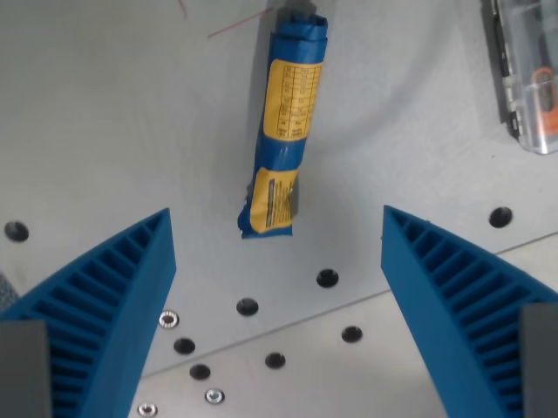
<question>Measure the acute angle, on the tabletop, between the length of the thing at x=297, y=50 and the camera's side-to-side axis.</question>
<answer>Approx. 82 deg.</answer>
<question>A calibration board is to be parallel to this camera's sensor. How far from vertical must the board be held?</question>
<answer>Approx. 65 deg.</answer>
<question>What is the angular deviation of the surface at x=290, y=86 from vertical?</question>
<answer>Approx. 72 deg.</answer>
